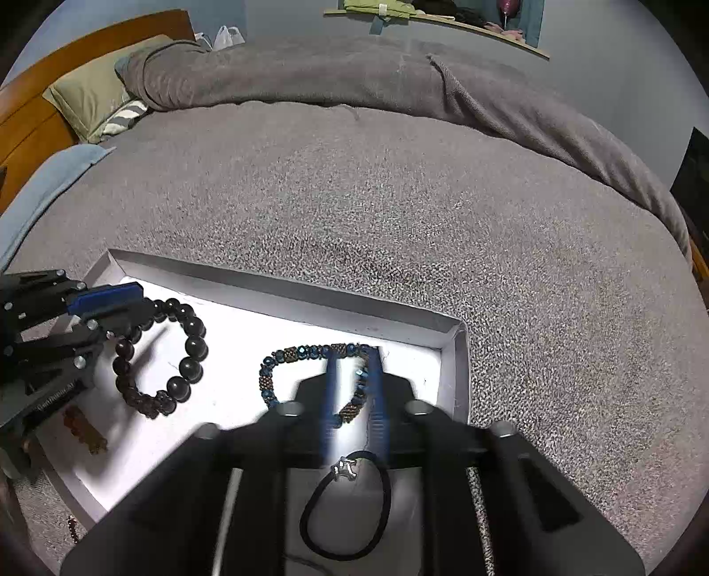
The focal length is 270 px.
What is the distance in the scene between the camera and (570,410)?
0.12m

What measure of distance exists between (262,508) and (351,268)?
0.553 feet

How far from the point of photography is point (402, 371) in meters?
0.14

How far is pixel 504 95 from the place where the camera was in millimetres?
356

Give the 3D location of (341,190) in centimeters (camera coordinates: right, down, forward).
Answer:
(-0.9, -9.9, 25.9)

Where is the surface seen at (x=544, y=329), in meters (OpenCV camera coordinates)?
(0.141, 0.028, 0.161)

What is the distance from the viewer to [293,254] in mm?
204

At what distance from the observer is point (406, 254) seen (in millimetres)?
206

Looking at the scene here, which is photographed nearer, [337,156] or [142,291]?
[142,291]

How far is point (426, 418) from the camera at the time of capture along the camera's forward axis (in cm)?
7.0

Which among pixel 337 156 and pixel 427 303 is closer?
pixel 427 303

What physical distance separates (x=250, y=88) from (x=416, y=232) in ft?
1.90

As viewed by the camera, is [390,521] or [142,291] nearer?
[390,521]

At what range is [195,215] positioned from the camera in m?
0.24

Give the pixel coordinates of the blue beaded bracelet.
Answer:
(310, 377)

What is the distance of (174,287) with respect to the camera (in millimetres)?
175

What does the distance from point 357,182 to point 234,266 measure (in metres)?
0.15

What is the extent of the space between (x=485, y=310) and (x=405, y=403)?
0.403ft
